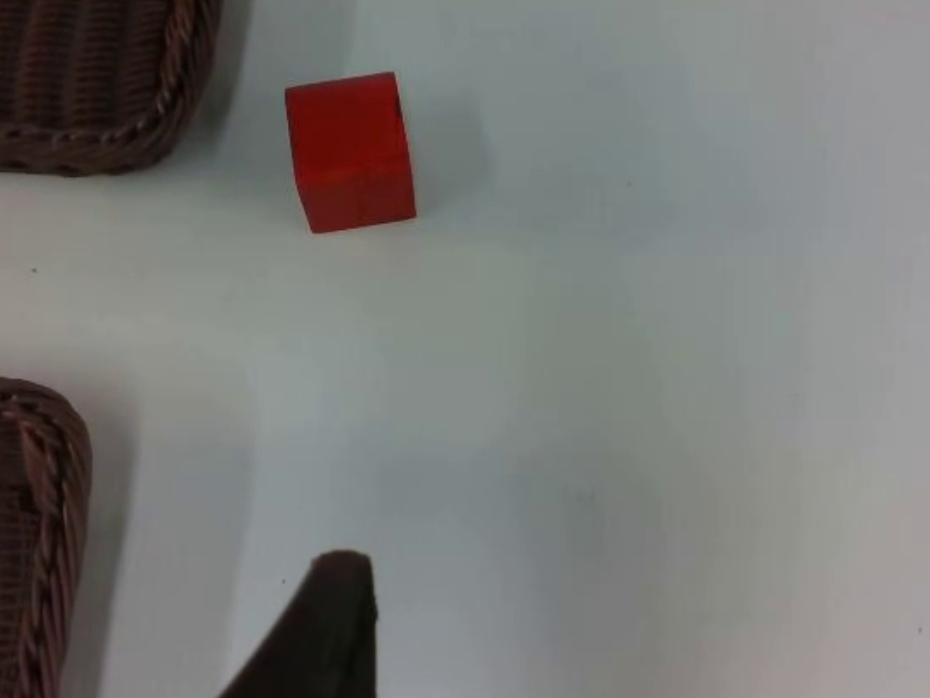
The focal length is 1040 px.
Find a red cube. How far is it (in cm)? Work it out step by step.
Pixel: (350, 151)
Edge pixels: (338, 81), (362, 225)
Apparent span = √((362 - 338)² + (225 - 81)²) = 146 px
Actual span ≈ 6.5 cm
Distance from the camera = focal length × actual span / apparent span = 1040 × 6.5 / 146 = 46.3 cm
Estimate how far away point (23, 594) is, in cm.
41.5
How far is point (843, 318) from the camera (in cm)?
45.3
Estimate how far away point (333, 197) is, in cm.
44.9
